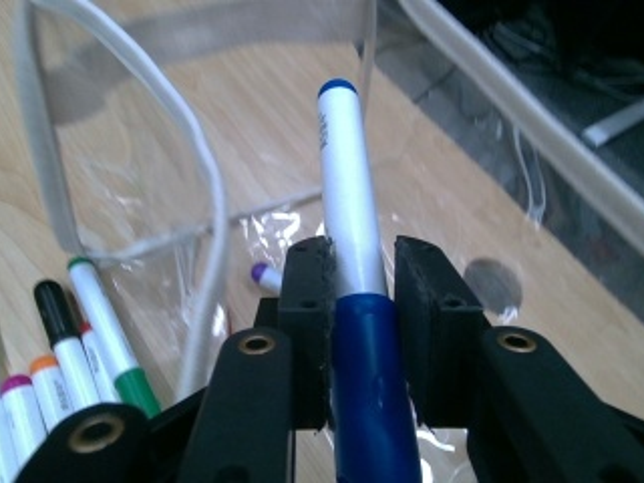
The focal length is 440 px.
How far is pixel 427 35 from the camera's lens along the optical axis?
159 millimetres

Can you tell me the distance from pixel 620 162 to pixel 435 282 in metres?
1.741

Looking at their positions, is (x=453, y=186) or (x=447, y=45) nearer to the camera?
(x=447, y=45)

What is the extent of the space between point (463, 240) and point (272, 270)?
0.542 feet

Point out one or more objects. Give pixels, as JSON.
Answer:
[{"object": "blue marker", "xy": [351, 262]}]

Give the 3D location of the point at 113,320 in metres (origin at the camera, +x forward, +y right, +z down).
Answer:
(0.260, -0.123, 0.047)

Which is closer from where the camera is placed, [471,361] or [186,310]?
[471,361]

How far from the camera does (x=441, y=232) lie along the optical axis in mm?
366

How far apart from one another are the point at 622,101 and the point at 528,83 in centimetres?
39.0

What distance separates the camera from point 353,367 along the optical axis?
0.085 metres

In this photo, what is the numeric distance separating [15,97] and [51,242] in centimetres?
14.9

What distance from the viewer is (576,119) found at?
155.7 centimetres

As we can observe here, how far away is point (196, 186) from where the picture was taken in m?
0.348

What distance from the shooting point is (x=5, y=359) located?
0.858 feet

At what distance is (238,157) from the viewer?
0.369 metres

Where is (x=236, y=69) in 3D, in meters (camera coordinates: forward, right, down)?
(0.424, -0.083, -0.167)

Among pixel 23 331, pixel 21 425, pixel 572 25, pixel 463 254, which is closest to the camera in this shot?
pixel 21 425

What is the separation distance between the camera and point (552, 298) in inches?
13.75
